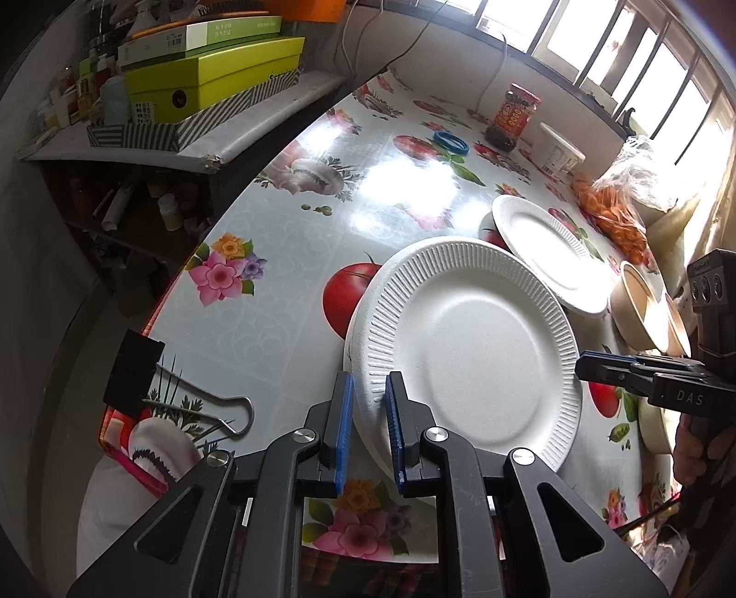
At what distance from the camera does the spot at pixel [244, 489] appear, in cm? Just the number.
6.3
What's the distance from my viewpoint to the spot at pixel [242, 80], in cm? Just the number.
25.5
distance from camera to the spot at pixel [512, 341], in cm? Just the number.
17.6
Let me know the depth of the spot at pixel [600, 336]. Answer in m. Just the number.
0.234
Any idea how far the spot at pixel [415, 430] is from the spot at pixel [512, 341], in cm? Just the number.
12.8
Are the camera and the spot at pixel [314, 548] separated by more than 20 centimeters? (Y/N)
N
